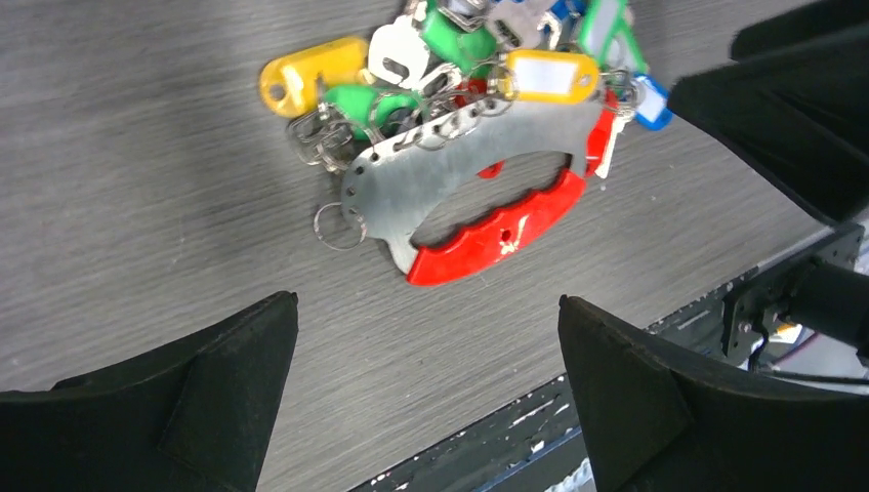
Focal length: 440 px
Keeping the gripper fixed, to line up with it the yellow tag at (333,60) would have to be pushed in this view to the right.
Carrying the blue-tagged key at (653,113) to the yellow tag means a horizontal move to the left in the frame.
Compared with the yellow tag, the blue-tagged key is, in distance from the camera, farther.
